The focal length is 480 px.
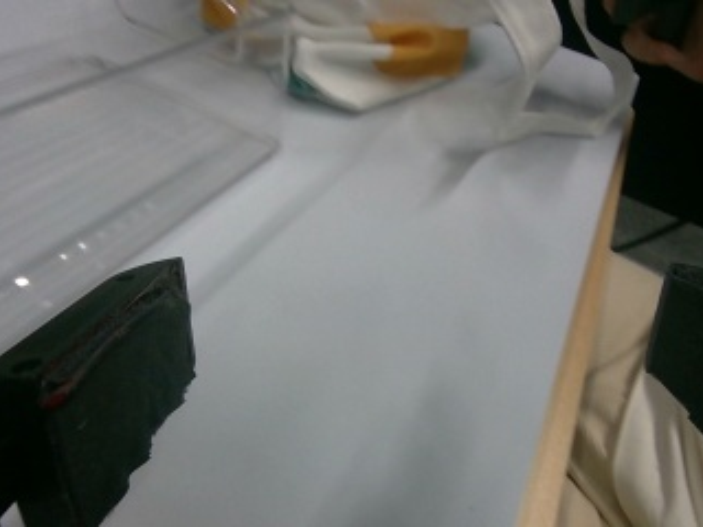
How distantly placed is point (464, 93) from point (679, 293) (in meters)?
0.330

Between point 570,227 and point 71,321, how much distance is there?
267 millimetres

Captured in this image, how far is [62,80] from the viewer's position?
297mm

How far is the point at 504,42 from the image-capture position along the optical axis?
47.7 centimetres

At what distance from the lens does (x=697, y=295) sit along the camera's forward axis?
0.243ft

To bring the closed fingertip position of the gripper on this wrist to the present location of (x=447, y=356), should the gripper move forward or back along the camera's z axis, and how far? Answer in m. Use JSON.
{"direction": "forward", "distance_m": 0.083}

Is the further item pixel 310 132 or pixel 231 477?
pixel 310 132

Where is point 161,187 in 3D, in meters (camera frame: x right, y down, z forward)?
(-0.094, -0.038, 0.241)

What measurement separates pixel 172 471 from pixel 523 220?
0.707ft

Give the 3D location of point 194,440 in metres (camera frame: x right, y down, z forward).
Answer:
(-0.051, 0.058, 0.158)

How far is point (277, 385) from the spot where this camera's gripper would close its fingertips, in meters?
0.084

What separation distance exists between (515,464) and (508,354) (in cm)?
4.8

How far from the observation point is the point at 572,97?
407 millimetres

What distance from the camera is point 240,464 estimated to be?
0.154 metres

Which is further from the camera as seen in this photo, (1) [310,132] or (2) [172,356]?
(1) [310,132]

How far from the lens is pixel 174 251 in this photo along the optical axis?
21.3 centimetres

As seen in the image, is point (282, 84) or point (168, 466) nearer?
point (168, 466)

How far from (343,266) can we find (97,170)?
0.438 ft

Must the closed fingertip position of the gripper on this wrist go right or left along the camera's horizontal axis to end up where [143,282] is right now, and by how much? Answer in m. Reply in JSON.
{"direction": "left", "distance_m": 0.048}

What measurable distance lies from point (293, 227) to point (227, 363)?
8.1 cm

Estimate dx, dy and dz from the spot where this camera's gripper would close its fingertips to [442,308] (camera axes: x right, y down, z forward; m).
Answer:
(0.026, 0.013, 0.101)

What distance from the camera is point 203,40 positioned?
359mm

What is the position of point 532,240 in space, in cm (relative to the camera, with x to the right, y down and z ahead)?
(10.0, -1.3, 25.9)

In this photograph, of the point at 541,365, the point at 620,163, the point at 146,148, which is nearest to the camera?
the point at 541,365

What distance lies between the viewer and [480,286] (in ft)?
0.746

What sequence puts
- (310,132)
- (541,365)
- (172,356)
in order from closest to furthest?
(172,356) < (541,365) < (310,132)

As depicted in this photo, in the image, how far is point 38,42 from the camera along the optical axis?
1.060ft
